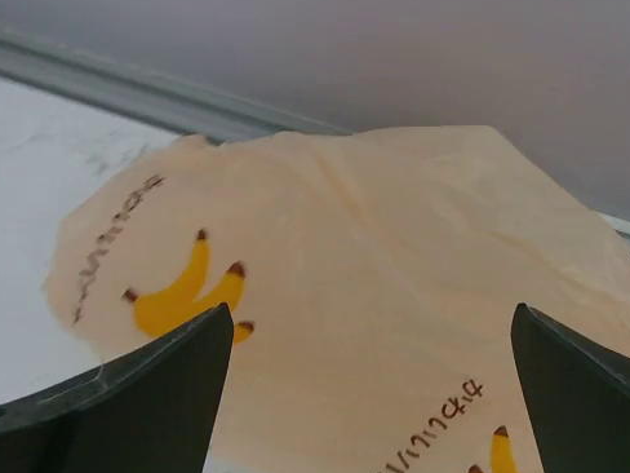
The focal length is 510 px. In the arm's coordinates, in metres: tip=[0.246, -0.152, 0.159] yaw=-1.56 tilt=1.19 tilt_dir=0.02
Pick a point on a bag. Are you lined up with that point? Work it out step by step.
Bag: at (371, 259)
Where the gripper would land if lowered vertically: (379, 357)
Offset right in the picture ≈ -0.003 m
Offset up in the picture ≈ 0.040 m
Picture right, in the arm's axes = (cos(yaw), sin(yaw)) = (cos(-1.56), sin(-1.56)) = (0.011, -1.000)
Picture up, in the arm's axes = (-sin(yaw), cos(yaw)) = (1.000, 0.011)
Move = offset right * picture right + offset up * picture up = -0.003 * (0.011, -1.000) + 0.040 * (1.000, 0.011) = (0.040, 0.003) m
Goal = tip + move = (0.246, -0.152) + (0.040, 0.003) = (0.286, -0.149) m
Distance to move = sqrt(0.040^2 + 0.003^2) = 0.040 m
Lined up (within 0.02 m)? 0.040 >= 0.02, so no
